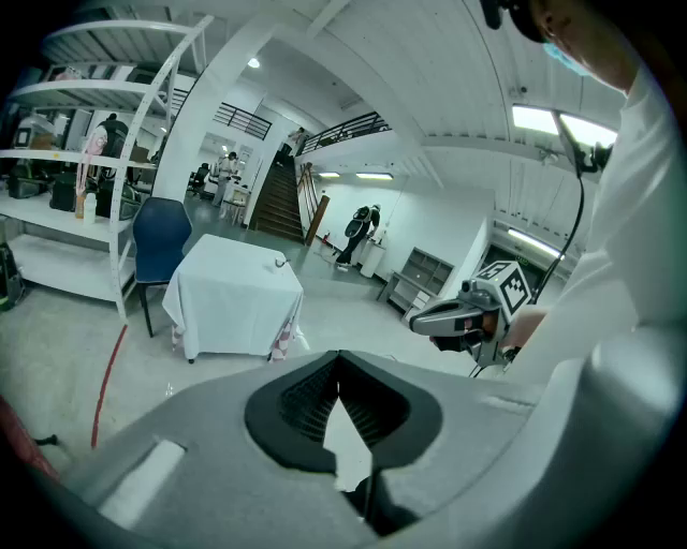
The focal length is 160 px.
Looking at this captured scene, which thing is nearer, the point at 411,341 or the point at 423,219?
the point at 411,341

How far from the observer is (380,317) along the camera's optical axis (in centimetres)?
261.2

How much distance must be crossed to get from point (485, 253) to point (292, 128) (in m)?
7.355

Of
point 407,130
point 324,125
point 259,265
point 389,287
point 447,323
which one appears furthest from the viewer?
point 324,125

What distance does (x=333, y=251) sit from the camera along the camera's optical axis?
426.5 centimetres

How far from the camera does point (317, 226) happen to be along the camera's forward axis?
12.268ft

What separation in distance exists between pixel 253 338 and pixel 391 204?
3.782 metres

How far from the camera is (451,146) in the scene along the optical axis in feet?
5.425

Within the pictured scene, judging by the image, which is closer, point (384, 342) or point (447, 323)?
point (447, 323)

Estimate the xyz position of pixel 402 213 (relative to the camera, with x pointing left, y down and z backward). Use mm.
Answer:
(-1340, -1300, -3381)

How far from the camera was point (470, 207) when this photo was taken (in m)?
2.456

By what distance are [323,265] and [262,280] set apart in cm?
210.1

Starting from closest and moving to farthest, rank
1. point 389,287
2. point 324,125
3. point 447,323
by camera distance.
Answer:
1. point 447,323
2. point 389,287
3. point 324,125

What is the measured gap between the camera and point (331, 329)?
185.5 cm

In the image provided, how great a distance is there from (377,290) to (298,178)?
166.00 inches

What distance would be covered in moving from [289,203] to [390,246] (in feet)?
9.195

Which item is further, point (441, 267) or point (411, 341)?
point (441, 267)

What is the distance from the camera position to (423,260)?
2977 mm

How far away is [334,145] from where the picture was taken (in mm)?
3526

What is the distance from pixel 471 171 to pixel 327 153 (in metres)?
3.408

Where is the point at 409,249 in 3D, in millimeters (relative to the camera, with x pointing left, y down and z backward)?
(-1399, -471, -3193)

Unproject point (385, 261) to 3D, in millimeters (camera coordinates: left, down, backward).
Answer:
(-973, -242, -3506)

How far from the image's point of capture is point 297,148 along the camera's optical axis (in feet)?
16.248
